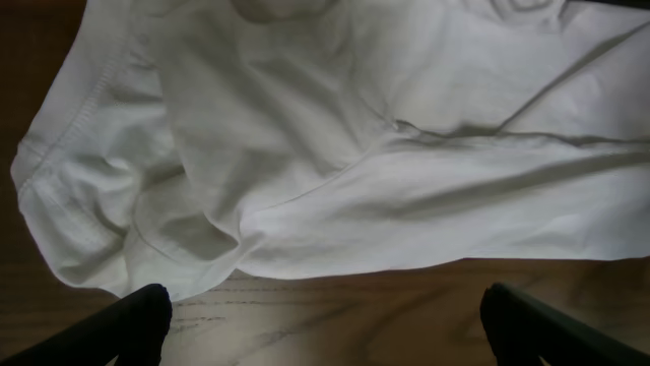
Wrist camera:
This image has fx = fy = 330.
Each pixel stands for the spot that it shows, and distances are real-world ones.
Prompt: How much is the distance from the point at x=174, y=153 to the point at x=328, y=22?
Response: About 128 millimetres.

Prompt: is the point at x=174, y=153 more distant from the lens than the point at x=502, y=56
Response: Nope.

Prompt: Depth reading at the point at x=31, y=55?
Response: About 169 millimetres.

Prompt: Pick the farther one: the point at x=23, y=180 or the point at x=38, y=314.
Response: The point at x=38, y=314.

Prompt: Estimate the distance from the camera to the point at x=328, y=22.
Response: About 215 millimetres.

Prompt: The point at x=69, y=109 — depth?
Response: About 168 millimetres.

